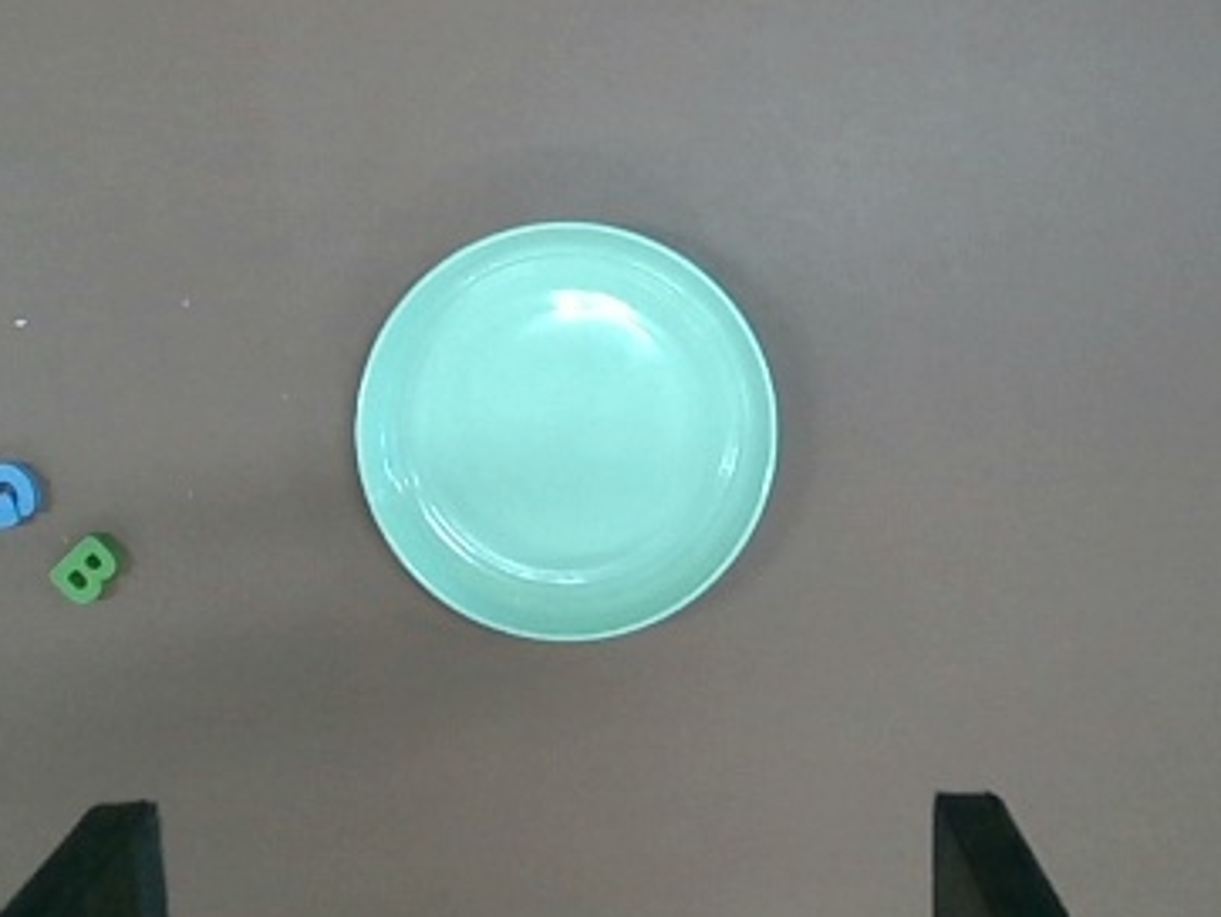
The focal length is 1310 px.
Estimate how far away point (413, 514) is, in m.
0.62
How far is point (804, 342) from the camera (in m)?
0.64
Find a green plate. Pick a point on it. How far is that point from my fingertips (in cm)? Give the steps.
Where the fingertips would meet: at (549, 820), depth ~ 16.4 cm
Green plate: at (564, 399), depth ~ 63.4 cm
Ahead = object depth - fingertip depth = 63.4 - 16.4 = 47.0 cm
Right of the fingertips ~ -2.3 cm
Down from the fingertips ~ -3.4 cm
Distance = sqrt(ahead**2 + right**2 + down**2) = sqrt(47.0**2 + (-2.3)**2 + (-3.4)**2) = 47.2 cm
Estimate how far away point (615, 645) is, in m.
0.64
